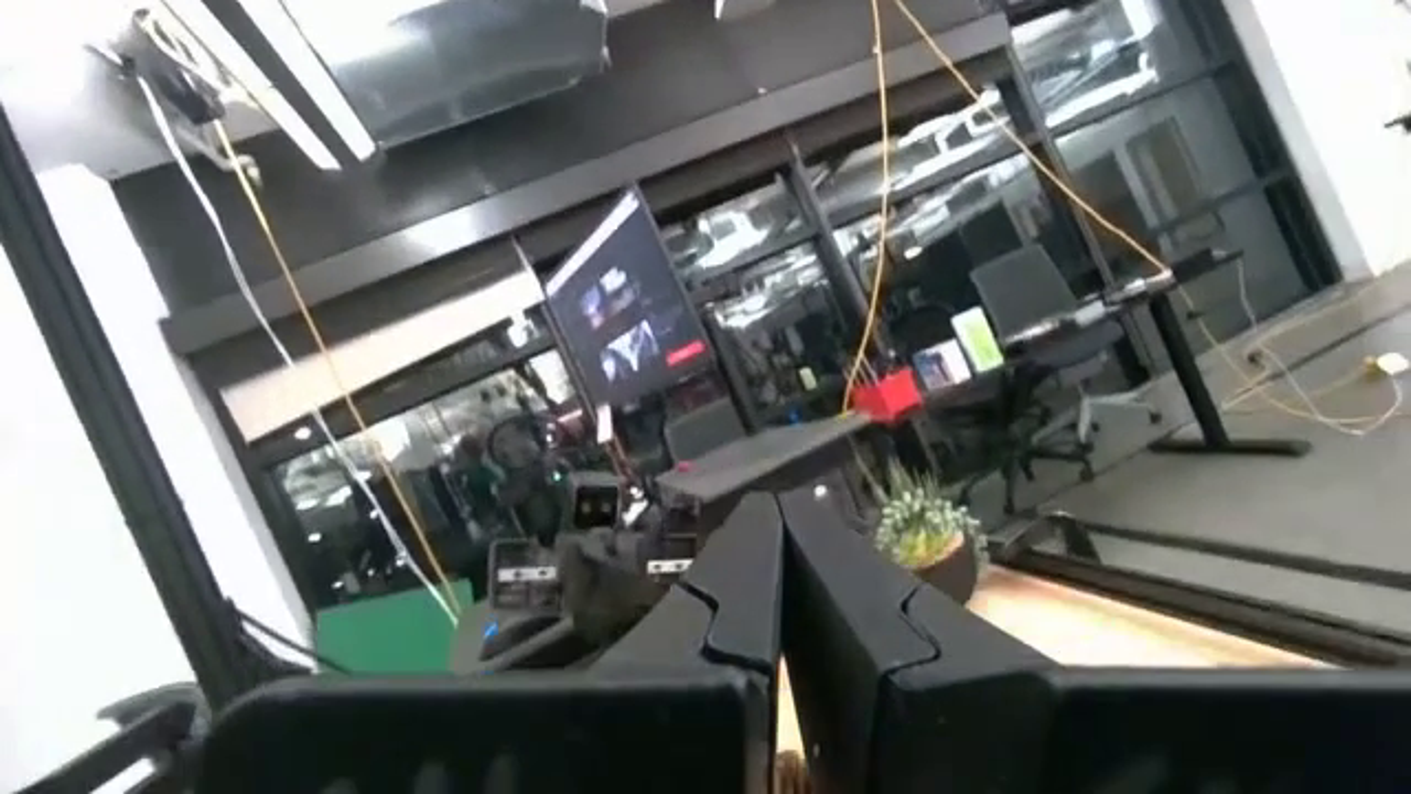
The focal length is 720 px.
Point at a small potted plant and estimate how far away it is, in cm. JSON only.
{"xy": [929, 528], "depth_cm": 68.5}
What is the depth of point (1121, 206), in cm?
453.7
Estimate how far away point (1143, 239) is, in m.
4.533
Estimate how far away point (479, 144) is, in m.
3.949
